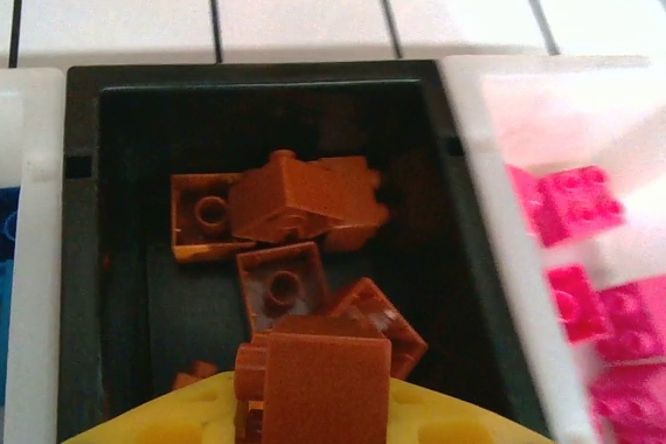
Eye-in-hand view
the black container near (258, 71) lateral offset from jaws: 0.5 inches left
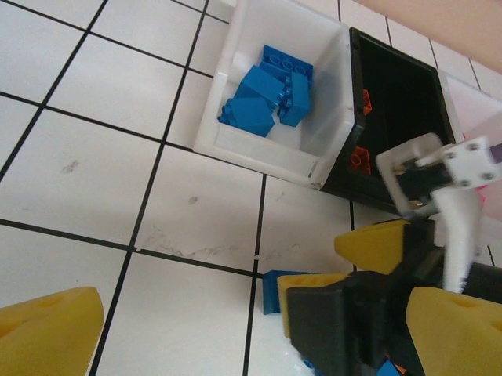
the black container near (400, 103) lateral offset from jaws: 7.3 inches right
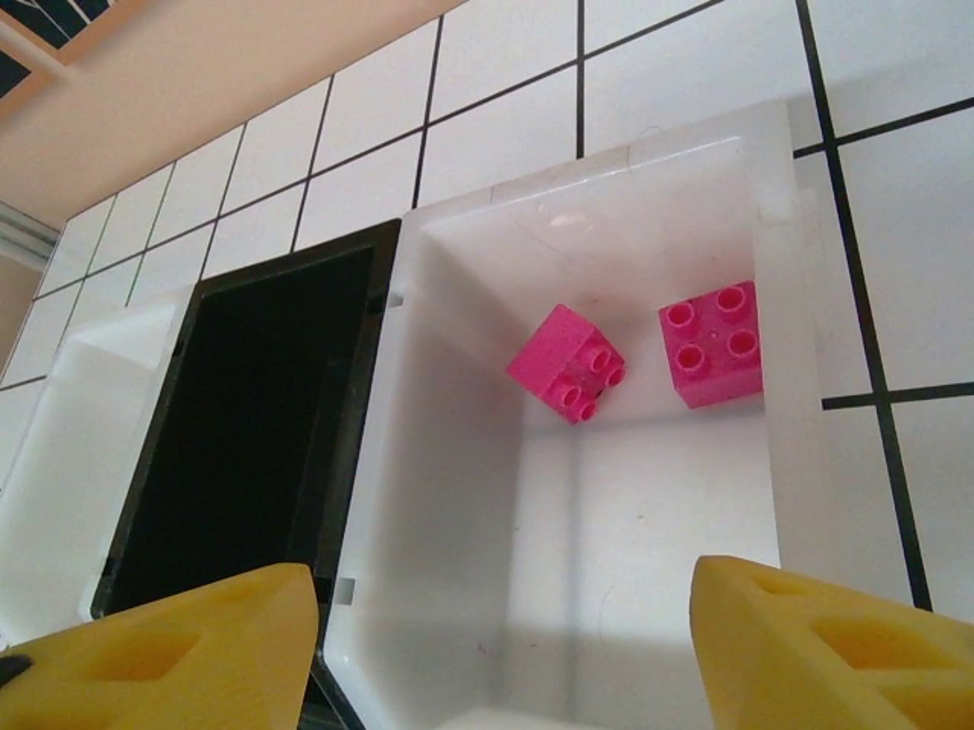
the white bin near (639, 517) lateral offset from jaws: 1.9 inches right
